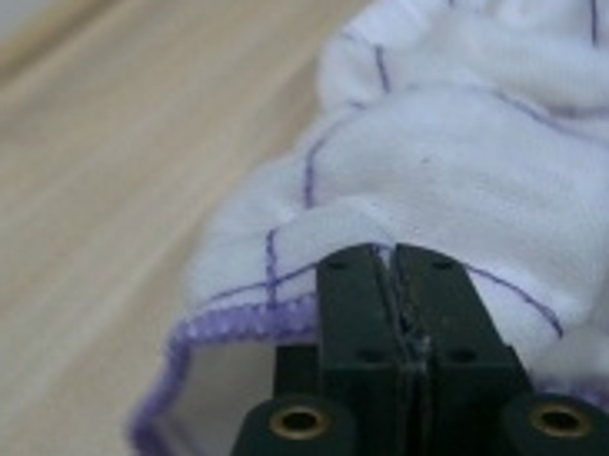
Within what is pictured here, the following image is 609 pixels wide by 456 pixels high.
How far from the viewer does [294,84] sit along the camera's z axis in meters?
0.225

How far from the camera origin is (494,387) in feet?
0.247

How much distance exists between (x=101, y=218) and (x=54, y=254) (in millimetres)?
15

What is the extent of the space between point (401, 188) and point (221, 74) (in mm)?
104

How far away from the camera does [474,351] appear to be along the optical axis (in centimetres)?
7.8

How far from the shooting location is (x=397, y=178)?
0.463ft

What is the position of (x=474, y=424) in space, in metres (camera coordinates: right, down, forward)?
(0.018, 0.021, 0.076)

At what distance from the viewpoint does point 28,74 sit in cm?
21.8

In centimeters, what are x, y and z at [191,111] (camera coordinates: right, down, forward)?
(-3.3, -3.4, 21.4)

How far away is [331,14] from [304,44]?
19 mm

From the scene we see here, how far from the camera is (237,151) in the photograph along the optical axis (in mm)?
206

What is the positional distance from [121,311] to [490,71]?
0.336 ft

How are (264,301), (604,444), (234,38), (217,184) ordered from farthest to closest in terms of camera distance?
(234,38) → (217,184) → (264,301) → (604,444)

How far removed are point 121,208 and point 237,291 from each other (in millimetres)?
82

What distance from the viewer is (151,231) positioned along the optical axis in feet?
0.609

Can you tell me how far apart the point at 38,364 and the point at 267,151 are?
0.084m

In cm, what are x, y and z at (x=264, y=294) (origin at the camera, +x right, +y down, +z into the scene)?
(-0.6, 1.0, 11.3)

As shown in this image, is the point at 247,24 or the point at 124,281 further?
the point at 247,24

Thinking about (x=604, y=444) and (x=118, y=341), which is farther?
(x=118, y=341)

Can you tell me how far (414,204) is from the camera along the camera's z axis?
135 millimetres

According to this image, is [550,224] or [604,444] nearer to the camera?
[604,444]

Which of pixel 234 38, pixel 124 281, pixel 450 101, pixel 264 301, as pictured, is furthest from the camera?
pixel 234 38

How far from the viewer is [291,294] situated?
11.1cm
